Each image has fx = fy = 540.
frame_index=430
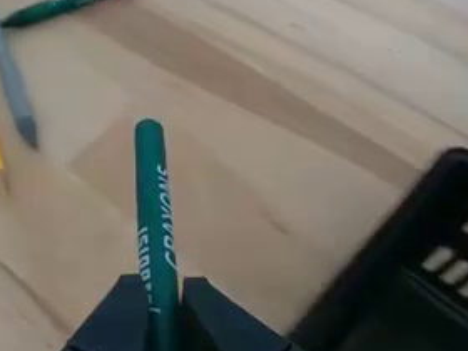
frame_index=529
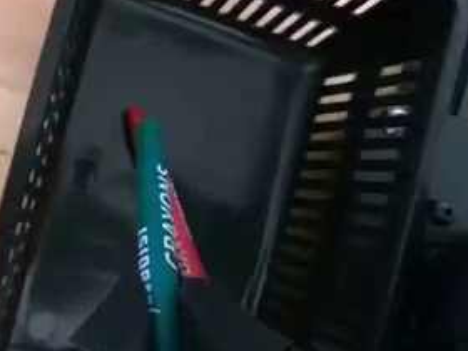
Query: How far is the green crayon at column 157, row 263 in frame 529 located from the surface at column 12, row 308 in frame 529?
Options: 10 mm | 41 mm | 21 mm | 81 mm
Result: 81 mm
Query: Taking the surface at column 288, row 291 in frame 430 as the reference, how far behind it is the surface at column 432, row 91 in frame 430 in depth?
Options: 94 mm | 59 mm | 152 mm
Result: 59 mm
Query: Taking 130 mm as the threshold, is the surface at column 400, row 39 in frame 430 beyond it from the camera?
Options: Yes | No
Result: Yes
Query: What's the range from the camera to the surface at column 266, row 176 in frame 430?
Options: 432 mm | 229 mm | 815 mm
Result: 229 mm
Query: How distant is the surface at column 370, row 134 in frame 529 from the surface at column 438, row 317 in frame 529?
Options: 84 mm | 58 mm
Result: 58 mm
